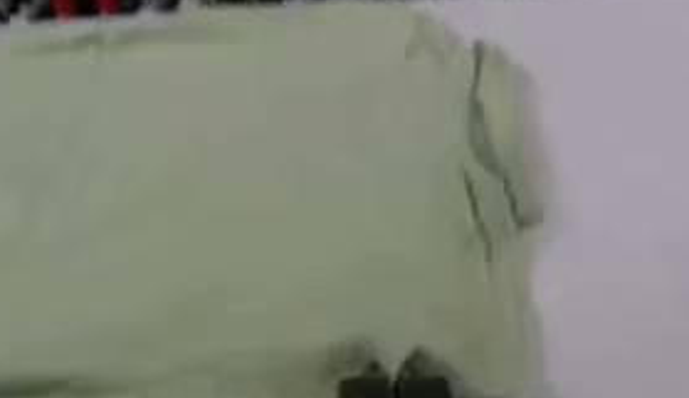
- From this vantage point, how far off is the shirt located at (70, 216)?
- ~42.6 cm
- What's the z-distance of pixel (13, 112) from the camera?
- ~54.4 cm
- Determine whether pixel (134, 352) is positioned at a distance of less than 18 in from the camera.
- yes
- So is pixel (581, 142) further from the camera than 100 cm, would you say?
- no
